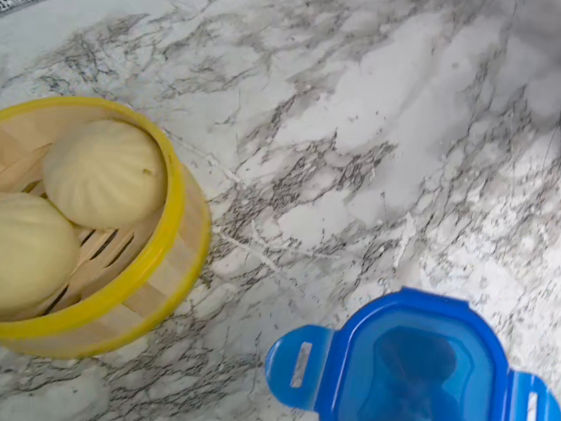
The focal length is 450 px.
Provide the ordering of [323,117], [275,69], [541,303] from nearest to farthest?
[541,303] < [323,117] < [275,69]

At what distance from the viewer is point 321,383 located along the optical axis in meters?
0.187

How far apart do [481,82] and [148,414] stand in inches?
14.93

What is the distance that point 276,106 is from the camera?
16.98 inches

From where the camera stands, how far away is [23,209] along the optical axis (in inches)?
13.90

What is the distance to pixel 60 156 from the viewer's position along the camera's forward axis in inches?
14.17

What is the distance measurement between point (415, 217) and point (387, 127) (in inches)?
3.49

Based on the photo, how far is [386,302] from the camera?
0.195m

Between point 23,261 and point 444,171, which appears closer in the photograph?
point 23,261

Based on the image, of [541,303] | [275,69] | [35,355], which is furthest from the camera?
[275,69]

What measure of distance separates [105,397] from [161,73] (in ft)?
0.846

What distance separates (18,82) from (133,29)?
0.326ft

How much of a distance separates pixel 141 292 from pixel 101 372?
66mm

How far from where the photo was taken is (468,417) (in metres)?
0.170

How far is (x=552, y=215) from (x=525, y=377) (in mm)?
225

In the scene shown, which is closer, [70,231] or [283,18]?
[70,231]

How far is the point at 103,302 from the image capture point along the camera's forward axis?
12.55 inches

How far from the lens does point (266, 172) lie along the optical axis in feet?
1.328

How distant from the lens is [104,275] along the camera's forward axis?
362 millimetres

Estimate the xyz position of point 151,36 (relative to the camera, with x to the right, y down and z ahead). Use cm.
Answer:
(-10.6, -14.9, 48.2)

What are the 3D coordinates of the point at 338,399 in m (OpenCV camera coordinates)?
(0.024, 0.073, 0.183)

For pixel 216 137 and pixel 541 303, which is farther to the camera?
pixel 216 137

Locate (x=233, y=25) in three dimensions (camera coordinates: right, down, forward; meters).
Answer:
(-0.037, -0.166, 0.477)
